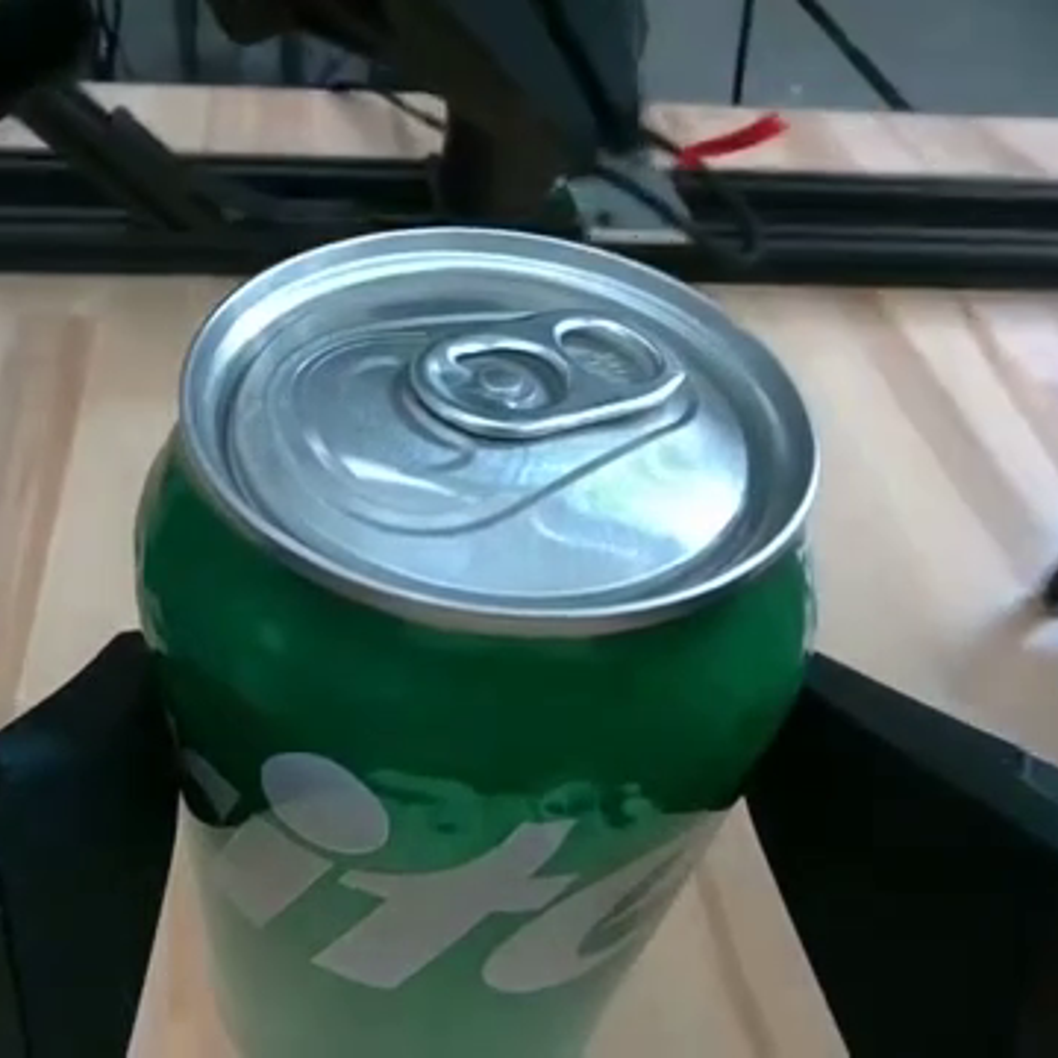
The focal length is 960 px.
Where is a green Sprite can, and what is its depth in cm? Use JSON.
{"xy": [477, 601], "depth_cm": 6.6}
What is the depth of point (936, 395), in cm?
39.4
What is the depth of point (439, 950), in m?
0.082
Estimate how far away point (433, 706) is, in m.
0.068
